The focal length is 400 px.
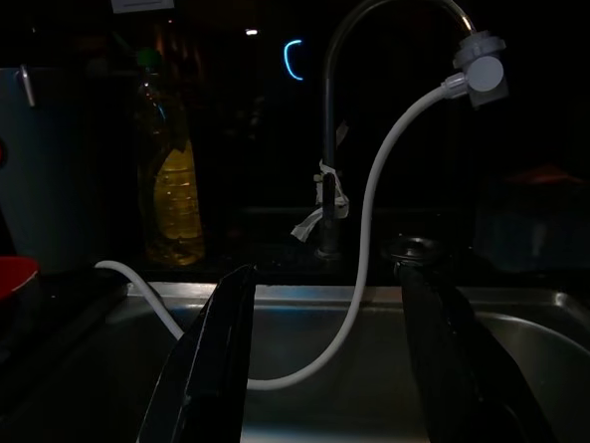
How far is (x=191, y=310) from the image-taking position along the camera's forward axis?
0.488 m

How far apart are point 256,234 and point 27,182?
0.284m

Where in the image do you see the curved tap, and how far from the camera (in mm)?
(329, 103), 454 mm

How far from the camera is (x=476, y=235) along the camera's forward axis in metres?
0.508

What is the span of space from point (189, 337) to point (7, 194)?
19.75 inches

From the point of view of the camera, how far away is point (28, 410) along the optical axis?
34.8 cm

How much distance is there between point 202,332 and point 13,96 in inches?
18.93

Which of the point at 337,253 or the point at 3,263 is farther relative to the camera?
the point at 337,253

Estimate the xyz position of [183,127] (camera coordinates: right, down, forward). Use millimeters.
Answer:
(-135, -114, 485)

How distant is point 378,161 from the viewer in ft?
1.327

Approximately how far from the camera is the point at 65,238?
48.6 centimetres

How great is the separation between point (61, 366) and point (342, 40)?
0.436 meters

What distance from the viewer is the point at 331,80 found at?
444 mm

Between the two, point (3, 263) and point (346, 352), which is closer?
point (3, 263)

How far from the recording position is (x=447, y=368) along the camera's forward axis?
2.92 inches

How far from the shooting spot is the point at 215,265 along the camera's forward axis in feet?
1.714

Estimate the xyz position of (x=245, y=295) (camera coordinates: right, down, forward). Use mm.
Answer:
(-11, 16, 86)
